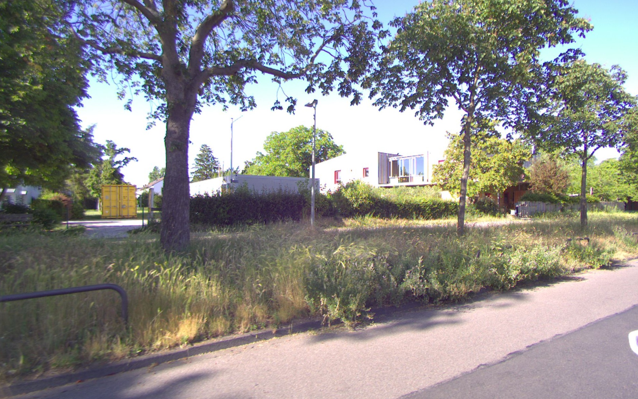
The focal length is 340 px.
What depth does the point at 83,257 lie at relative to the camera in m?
5.24

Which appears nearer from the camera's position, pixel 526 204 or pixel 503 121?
pixel 503 121

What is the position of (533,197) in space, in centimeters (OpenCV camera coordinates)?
(1955, -17, 3074)

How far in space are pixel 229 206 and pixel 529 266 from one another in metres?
12.4

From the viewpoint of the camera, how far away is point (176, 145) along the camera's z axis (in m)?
6.19

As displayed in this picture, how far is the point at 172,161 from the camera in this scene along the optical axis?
6178 millimetres

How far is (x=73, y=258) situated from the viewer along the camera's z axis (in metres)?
5.12

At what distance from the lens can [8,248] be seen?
5963 mm

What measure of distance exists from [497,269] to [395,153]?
41638 mm

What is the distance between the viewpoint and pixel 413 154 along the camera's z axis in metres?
42.3

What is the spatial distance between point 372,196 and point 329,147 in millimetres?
44218

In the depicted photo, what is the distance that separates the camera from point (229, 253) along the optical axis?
5415 mm

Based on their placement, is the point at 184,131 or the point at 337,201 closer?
the point at 184,131

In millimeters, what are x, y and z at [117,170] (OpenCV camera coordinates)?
(-27523, -3814, 46071)

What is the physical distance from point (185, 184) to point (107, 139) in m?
49.1

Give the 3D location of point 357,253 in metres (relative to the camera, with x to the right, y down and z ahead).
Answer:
(0.54, 0.74, 4.83)

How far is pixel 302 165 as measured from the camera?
223 feet

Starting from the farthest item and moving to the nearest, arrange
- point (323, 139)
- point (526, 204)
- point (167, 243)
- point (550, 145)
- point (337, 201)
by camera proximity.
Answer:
point (323, 139)
point (526, 204)
point (337, 201)
point (550, 145)
point (167, 243)

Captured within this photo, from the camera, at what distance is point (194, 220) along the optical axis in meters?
14.9

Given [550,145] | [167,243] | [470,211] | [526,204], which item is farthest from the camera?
[526,204]

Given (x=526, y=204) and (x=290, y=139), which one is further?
(x=290, y=139)

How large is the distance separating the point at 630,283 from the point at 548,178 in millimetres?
30997

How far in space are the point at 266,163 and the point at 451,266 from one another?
56265 millimetres
